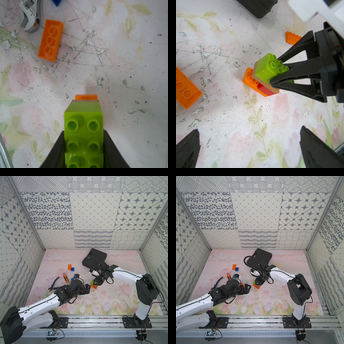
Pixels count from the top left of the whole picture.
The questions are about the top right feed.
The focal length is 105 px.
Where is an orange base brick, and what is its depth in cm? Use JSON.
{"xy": [249, 78], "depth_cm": 19.6}
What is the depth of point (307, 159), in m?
0.087
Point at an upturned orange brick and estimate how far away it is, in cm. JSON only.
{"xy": [176, 85], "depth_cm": 15.8}
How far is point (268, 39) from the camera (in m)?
0.288
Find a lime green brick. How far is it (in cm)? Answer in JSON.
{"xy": [265, 70], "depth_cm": 16.0}
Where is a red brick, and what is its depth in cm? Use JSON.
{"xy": [265, 90], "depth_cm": 20.4}
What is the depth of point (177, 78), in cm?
16.0
